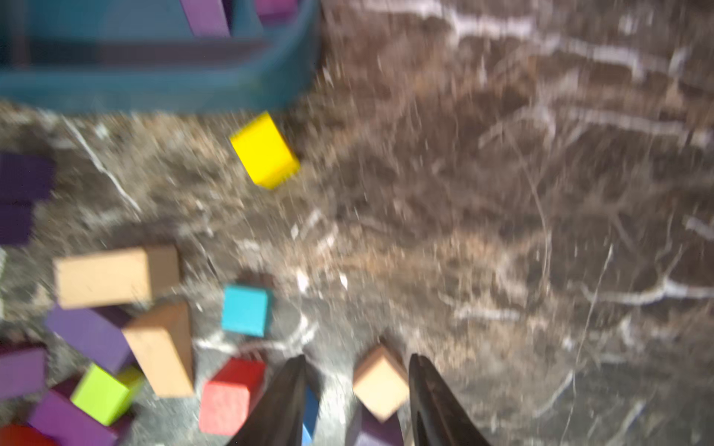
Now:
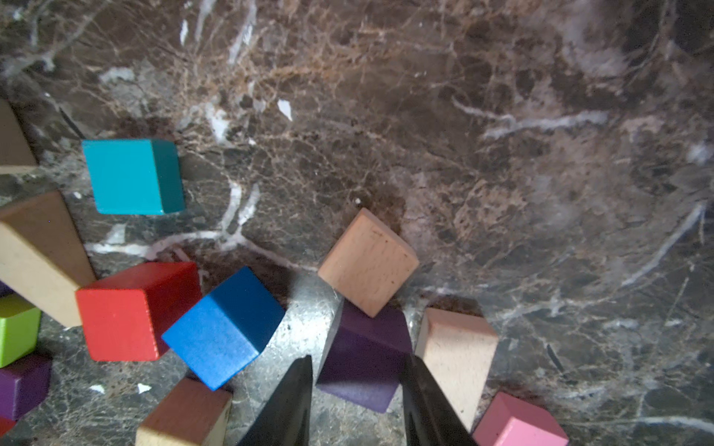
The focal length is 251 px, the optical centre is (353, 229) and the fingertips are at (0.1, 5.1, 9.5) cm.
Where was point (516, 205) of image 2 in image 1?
[470, 358]
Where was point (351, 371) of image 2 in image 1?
out of view
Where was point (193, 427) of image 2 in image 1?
out of view
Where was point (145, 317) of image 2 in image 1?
[244, 406]
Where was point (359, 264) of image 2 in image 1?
[377, 387]
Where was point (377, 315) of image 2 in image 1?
[384, 423]
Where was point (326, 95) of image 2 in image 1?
[369, 279]
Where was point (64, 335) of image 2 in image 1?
[152, 402]
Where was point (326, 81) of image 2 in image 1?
[370, 272]
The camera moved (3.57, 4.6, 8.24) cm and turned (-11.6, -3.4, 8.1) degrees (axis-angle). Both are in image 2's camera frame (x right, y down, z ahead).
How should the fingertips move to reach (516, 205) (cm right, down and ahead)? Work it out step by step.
In image 1: (470, 358)
Lens distortion: small, but non-square pixels can throw off triangulation
Depth by eye ~ 10.9 cm
Right of the camera = (x - centre x) * depth / focal length = (516 - 353) * 10.9 / 251 = 7.1 cm
Down from the camera = (y - centre y) * depth / focal length = (205 - 229) * 10.9 / 251 = -1.0 cm
From the fingertips = (right, down, depth) - fingertips = (7.1, -1.0, 10.9) - (0.1, 5.1, 9.5) = (7.0, -6.1, 1.4) cm
Between the fingers? no
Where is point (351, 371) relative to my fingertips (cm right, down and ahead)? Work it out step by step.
In image 1: out of view, so can't triangulate
Depth by eye ~ 9.6 cm
Right of the camera ~ -0.1 cm
Down from the camera ~ 5.1 cm
From the fingertips = (right, down, depth) - fingertips = (-0.1, 5.1, 9.6) - (0.1, 5.1, 9.5) = (-0.2, 0.0, 0.1) cm
Between the fingers? yes
